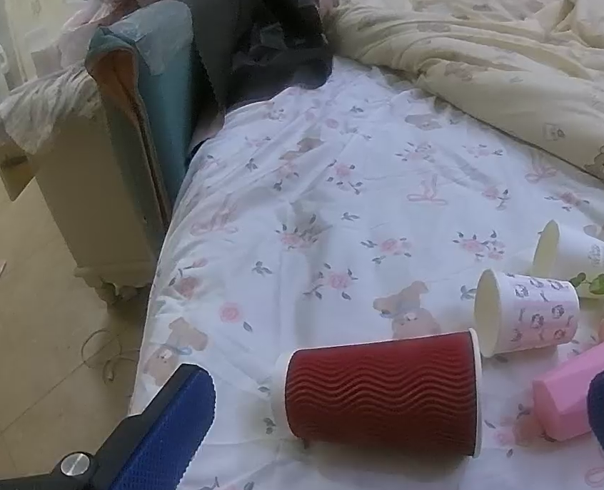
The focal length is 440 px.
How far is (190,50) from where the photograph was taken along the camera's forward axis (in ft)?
1.818

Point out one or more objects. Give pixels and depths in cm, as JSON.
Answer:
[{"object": "red ribbed cup", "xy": [387, 392], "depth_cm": 24.2}, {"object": "flowered bed sheet", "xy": [368, 186], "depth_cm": 50.9}, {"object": "pink faceted cup", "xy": [566, 393], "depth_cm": 24.1}]

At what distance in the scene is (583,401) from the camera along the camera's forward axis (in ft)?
0.766

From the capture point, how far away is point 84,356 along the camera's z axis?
956 millimetres

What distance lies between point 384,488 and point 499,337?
5.37 inches

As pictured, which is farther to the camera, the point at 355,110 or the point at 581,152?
the point at 355,110

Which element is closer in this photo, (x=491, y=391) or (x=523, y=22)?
(x=491, y=391)

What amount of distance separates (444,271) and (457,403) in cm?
19.5

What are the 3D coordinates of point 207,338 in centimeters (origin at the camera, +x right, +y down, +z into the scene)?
(-7.8, 7.4, 34.4)

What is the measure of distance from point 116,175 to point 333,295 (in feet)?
1.781

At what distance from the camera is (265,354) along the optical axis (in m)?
0.344

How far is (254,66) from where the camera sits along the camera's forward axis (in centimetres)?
85.5

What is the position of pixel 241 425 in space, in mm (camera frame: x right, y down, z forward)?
(-48, 128, 297)

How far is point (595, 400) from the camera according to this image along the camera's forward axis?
8.9cm

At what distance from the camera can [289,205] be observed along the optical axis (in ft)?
1.596

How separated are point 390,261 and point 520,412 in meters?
0.190

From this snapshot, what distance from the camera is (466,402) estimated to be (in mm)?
221

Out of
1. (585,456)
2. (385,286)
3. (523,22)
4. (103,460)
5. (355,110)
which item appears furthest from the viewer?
(523,22)
